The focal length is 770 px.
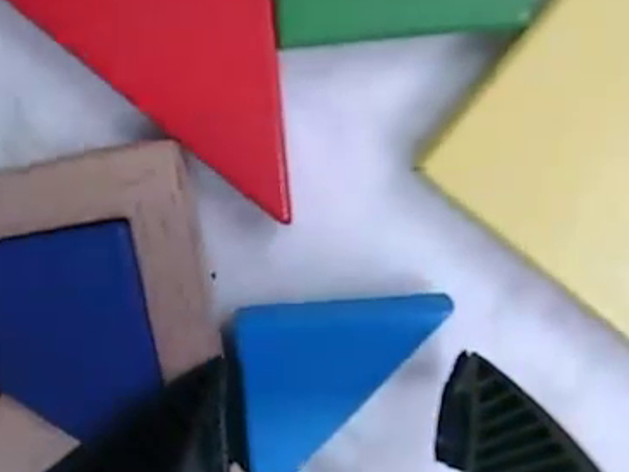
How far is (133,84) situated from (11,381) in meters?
0.06

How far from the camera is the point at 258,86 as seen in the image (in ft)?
0.37

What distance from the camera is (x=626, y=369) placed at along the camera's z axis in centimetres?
13.0

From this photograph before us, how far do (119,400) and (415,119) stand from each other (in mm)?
67

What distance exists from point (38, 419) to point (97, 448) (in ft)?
0.12

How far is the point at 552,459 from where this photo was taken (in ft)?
0.33

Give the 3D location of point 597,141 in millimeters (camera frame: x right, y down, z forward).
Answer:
(42, -14, 118)

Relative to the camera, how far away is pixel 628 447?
0.436ft

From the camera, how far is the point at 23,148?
0.402ft

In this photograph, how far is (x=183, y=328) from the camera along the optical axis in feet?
0.42

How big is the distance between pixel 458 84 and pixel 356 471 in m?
0.07

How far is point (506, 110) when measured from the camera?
117 mm

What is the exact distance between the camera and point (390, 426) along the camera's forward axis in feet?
0.43

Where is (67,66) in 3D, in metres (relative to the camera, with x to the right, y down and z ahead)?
(-0.038, -0.026, 0.120)

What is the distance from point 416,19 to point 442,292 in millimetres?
43

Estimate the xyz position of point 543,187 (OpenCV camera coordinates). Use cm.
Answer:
(3.5, -0.7, 11.9)

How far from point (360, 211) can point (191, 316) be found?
3.2 centimetres

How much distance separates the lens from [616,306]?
12.1cm
